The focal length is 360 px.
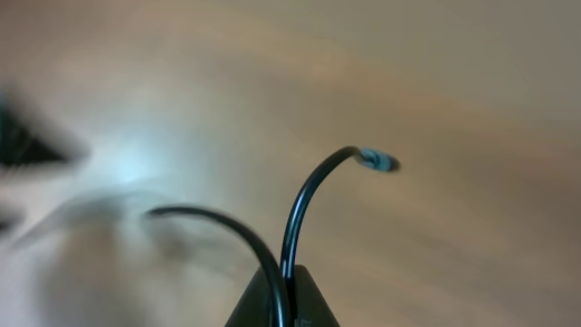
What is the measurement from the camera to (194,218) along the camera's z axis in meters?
0.398

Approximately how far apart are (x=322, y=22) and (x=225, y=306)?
357 millimetres

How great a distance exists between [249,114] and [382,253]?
0.752 feet

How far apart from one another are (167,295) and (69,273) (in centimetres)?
10.6

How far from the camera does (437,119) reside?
0.462 m

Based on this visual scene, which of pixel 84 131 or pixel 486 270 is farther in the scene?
pixel 84 131

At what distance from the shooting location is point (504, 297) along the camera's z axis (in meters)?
0.372

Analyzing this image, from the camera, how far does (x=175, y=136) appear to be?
0.442 m

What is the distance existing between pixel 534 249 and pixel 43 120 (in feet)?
1.964

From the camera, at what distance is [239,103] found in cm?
46.6

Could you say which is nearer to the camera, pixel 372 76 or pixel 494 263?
pixel 494 263

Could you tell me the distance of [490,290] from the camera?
1.229 feet

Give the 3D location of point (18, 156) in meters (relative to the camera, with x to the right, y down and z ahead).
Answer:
(-0.188, -0.005, 0.243)

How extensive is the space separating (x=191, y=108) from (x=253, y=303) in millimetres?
420

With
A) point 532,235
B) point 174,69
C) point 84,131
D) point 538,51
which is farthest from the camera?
point 174,69

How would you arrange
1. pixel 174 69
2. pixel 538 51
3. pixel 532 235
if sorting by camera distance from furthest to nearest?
pixel 174 69
pixel 532 235
pixel 538 51

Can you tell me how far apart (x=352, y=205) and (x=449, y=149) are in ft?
0.474

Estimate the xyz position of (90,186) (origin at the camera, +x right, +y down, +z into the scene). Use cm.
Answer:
(-23.0, 2.6, 41.0)

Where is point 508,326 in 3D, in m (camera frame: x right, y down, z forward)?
(0.213, 0.159, 0.361)

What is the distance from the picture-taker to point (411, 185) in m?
0.422

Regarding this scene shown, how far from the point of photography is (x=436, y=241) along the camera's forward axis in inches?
15.53

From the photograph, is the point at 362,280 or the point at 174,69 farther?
the point at 174,69

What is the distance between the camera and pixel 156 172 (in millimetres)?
420
